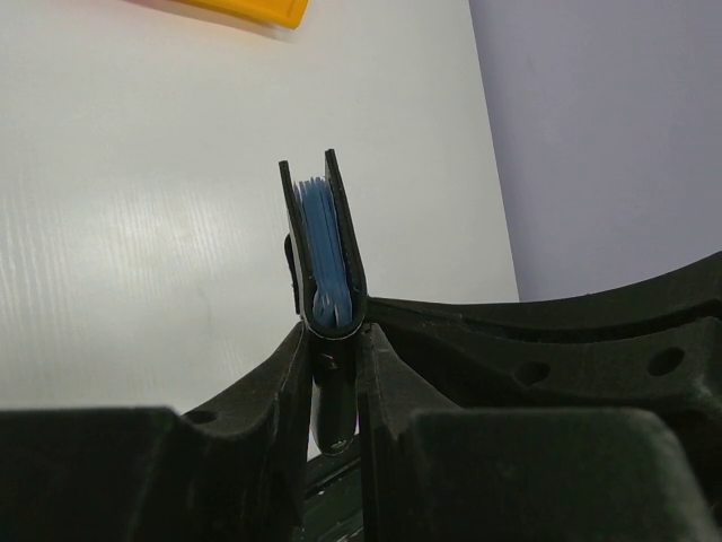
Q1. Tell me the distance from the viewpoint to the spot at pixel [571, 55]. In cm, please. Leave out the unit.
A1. 66.8

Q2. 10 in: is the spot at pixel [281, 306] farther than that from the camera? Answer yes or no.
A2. yes

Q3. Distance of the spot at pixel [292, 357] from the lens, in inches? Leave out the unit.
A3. 4.2

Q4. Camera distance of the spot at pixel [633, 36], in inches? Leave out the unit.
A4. 24.0

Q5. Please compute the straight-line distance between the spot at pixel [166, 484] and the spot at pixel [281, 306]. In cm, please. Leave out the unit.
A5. 40.2

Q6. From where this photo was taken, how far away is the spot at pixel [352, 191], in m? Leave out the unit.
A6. 0.514

